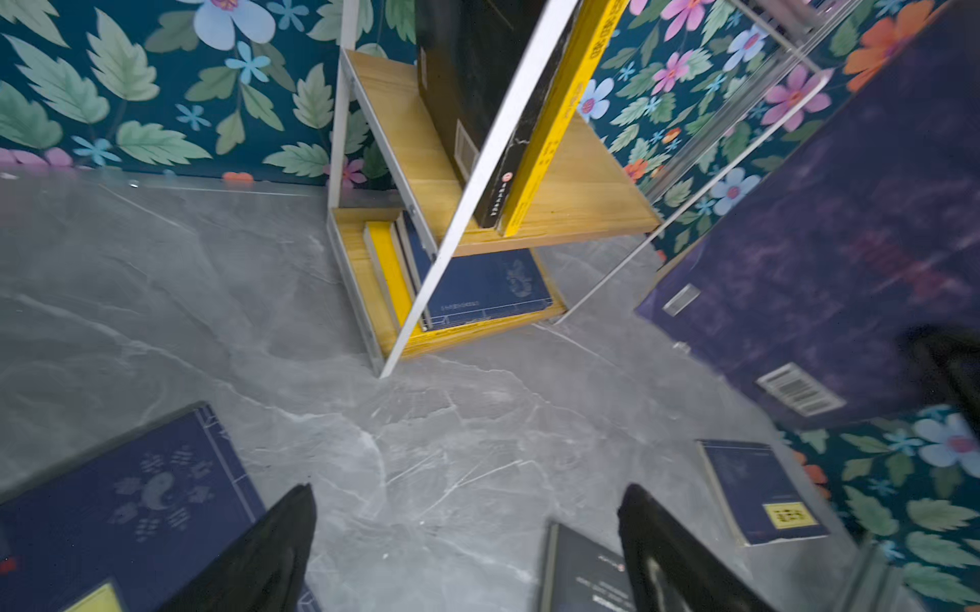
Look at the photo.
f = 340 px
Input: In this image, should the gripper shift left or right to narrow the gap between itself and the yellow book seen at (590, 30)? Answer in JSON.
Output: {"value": "right"}
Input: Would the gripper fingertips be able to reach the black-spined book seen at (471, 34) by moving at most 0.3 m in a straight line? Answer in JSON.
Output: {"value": true}
